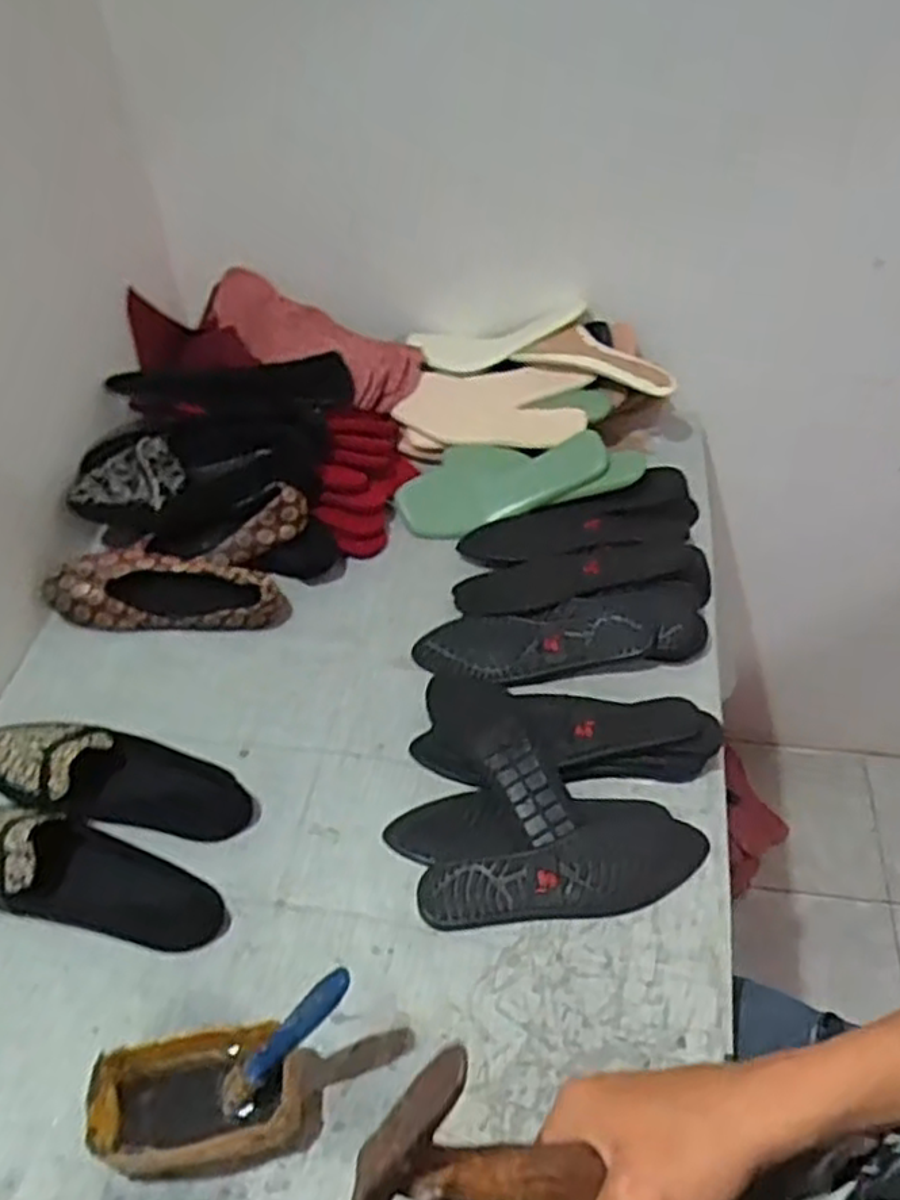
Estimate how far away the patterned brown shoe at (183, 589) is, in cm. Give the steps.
Opposite edges: (42, 589), (282, 590)
Actual size across the view ~ 24.1 cm
Size in the image = sqrt((282 - 42)**2 + (590 - 589)**2) = 240 px
Focal length ~ 890 px
Depth = focal length * actual size / size in the image = 890 * 24.1 / 240 = 89.4 cm
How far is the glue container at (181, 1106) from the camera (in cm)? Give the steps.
Opposite edges: (85, 1129), (308, 1091)
Actual size across the view ~ 15.1 cm
Size in the image = sqrt((308 - 85)**2 + (1129 - 1091)**2) = 226 px
Depth = focal length * actual size / size in the image = 890 * 15.1 / 226 = 59.5 cm
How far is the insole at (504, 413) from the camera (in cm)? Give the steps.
Opposite edges: (392, 412), (587, 418)
Actual size across the view ~ 23.0 cm
Size in the image = sqrt((587 - 392)**2 + (418 - 412)**2) = 195 px
Depth = focal length * actual size / size in the image = 890 * 23.0 / 195 = 105.0 cm
